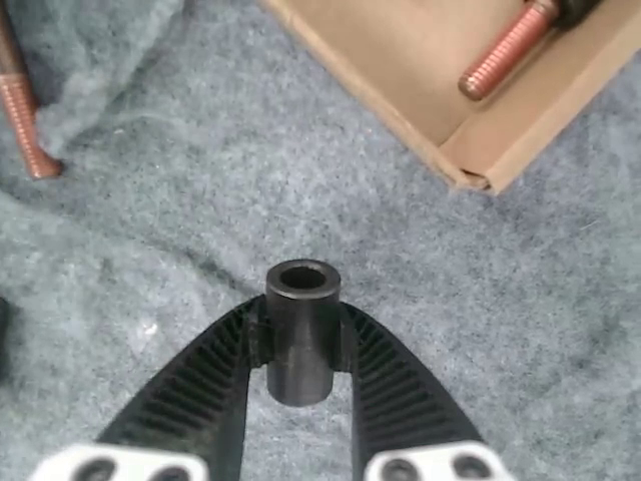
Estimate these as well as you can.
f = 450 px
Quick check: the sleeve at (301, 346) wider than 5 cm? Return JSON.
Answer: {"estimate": false}
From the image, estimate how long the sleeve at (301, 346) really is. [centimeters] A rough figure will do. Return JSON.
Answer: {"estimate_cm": 4}
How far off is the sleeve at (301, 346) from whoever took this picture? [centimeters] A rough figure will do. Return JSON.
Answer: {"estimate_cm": 11}
